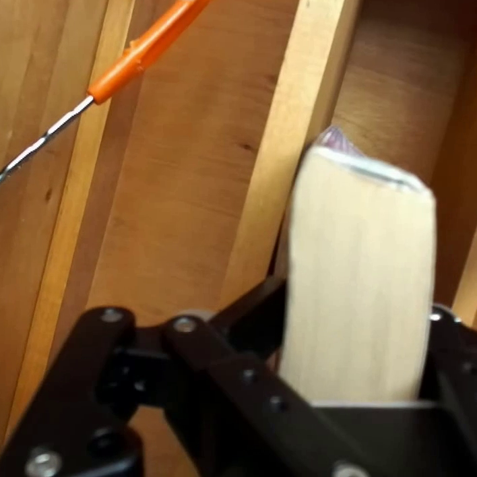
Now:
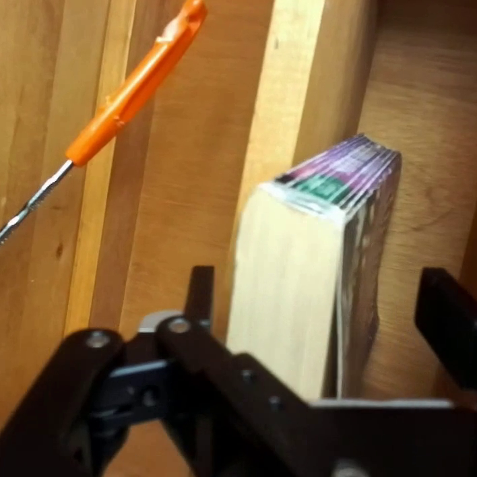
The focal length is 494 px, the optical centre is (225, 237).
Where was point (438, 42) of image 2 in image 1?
[409, 37]
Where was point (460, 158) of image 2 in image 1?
[420, 139]
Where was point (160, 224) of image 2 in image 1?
[143, 181]
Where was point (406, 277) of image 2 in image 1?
hidden
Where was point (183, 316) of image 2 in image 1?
on the gripper
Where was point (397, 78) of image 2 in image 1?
[372, 65]
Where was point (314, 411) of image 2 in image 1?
on the gripper
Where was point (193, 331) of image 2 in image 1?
on the gripper
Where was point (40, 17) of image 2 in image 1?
out of view
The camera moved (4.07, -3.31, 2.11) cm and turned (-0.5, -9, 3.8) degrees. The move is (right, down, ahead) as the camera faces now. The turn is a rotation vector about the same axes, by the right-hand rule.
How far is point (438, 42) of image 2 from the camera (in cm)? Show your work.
In image 1: (409, 37)
Lens distortion: small
Corrected for the turn = (409, 37) rotated by (0.5, 9, -3.8) degrees = (489, 2)
Parallax in x = 489 - 438 = 51 px
Pixels from centre = 489 - 225 = 264 px
Depth = (focal length · move right - pixels from centre · move ahead) / parallax = (494 · 4.07 - 264 · 2.11) / 51 = (2010.58 - 557.04) / 51 = 1453.54 / 51 = 28.5 cm
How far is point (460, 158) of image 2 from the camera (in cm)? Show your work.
In image 1: (420, 139)
Lens distortion: small
Corrected for the turn = (420, 139) rotated by (0.5, 9, -3.8) degrees = (509, 110)
Parallax in x = 509 - 460 = 49 px
Pixels from centre = 509 - 225 = 284 px
Depth = (focal length · move right - pixels from centre · move ahead) / parallax = (494 · 4.07 - 284 · 2.11) / 49 = (2010.58 - 599.24) / 49 = 1411.34 / 49 = 28.8 cm
